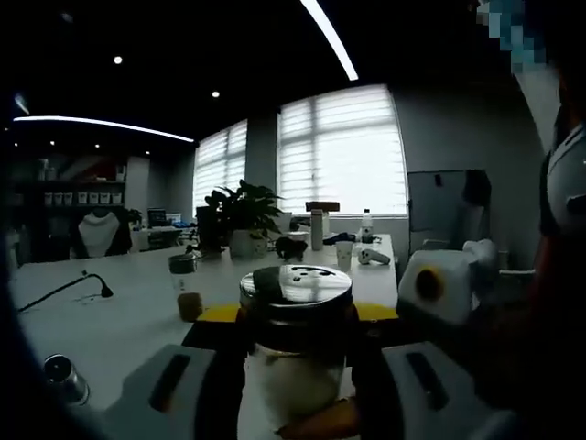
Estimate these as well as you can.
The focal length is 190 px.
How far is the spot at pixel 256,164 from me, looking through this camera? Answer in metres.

The spot at pixel 256,164 sits 2.84 metres from the camera.

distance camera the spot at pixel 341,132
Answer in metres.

The estimated depth of the spot at pixel 341,132 from the camera is 2.25 metres.

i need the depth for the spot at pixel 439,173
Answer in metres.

The camera is separated from the spot at pixel 439,173 by 1.47 metres.

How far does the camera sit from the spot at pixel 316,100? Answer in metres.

From where the picture was taken, the spot at pixel 316,100 is about 2.39 metres away.

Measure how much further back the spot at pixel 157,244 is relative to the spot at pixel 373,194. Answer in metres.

Taking the spot at pixel 373,194 as the reference, the spot at pixel 157,244 is farther away by 1.03 metres.

